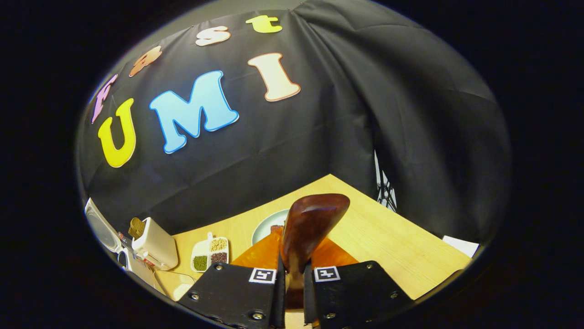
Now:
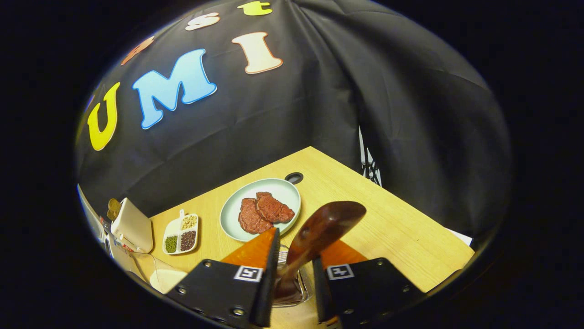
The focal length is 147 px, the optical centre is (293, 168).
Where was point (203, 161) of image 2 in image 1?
[228, 187]
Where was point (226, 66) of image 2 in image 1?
[245, 91]
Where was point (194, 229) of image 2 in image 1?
[225, 251]
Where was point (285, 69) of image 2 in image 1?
[303, 95]
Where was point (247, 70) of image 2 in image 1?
[267, 97]
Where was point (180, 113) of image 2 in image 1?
[204, 139]
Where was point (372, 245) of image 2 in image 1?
[384, 261]
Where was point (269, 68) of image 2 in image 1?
[288, 95]
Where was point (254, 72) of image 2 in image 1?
[274, 100]
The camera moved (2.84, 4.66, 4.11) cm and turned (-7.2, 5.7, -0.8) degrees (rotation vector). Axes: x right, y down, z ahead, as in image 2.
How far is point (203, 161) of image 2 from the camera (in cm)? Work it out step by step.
In image 1: (228, 187)
Lens distortion: too large to triangulate
Estimated depth: about 50.0 cm
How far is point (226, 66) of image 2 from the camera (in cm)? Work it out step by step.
In image 1: (245, 91)
Lens distortion: too large to triangulate
Estimated depth: about 39.6 cm
